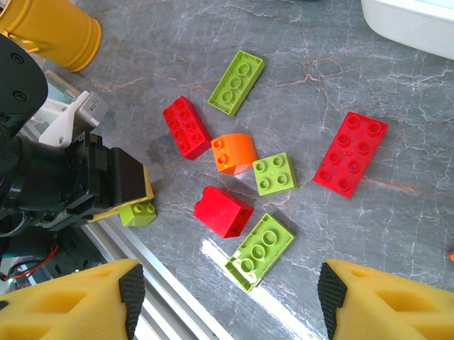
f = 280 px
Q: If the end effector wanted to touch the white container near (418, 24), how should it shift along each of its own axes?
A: Right by 0.127 metres / up by 0.078 metres / forward by 0.140 metres.
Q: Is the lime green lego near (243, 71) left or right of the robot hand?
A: Right.
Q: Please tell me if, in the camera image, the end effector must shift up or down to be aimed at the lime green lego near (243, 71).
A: Up.
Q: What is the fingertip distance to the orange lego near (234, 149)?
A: About 0.168 metres.
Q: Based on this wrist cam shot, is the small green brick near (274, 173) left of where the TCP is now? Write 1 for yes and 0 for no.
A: 0
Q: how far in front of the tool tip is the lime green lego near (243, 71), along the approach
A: About 0.234 metres.
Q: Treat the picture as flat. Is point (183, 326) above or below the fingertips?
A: Below.
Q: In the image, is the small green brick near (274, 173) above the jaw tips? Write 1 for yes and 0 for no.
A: 1.
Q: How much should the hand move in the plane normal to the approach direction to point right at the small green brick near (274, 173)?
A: Right by 0.038 metres / down by 0.037 metres.
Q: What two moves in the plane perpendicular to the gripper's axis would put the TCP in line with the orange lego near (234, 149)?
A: Right by 0.004 metres / down by 0.023 metres.
